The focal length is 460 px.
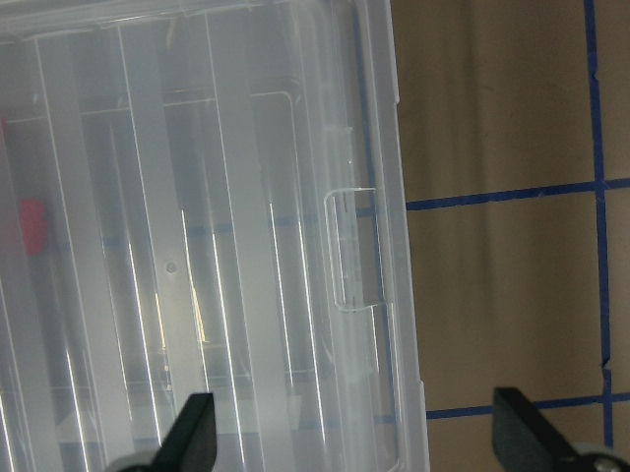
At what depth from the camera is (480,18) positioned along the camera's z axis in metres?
0.472

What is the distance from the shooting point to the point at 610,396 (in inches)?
20.41

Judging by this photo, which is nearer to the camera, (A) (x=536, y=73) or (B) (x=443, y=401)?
(A) (x=536, y=73)

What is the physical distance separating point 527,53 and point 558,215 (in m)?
0.175

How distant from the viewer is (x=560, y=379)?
51.8 cm

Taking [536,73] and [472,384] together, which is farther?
[472,384]

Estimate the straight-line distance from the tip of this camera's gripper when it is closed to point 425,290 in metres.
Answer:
0.369

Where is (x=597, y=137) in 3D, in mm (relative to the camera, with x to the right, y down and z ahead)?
(296, -105, 482)

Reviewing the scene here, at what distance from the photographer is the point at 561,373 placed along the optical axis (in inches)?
20.37

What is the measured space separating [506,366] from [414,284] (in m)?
0.141

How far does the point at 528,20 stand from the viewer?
0.470 meters

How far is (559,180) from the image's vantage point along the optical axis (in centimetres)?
49.0

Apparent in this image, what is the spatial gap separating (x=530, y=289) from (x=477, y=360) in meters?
0.099

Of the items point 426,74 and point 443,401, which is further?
point 443,401

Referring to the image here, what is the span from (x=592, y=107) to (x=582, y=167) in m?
0.063

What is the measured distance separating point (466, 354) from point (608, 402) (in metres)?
0.173

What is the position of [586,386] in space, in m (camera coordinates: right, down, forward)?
(0.306, 0.172, 0.518)

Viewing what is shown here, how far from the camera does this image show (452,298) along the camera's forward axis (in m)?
0.512

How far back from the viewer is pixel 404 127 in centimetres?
49.0

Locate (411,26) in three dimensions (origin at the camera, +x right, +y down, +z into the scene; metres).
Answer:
(0.099, -0.219, 0.476)

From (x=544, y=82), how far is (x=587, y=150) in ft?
0.282

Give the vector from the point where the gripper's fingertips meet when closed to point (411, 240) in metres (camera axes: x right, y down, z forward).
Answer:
(0.093, -0.053, 0.345)

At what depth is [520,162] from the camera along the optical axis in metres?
0.490

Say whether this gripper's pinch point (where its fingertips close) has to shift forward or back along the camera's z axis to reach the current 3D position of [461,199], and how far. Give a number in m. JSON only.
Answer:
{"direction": "forward", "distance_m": 0.337}

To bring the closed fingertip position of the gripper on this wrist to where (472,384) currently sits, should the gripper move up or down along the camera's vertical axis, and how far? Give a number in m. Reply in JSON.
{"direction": "down", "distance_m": 0.113}
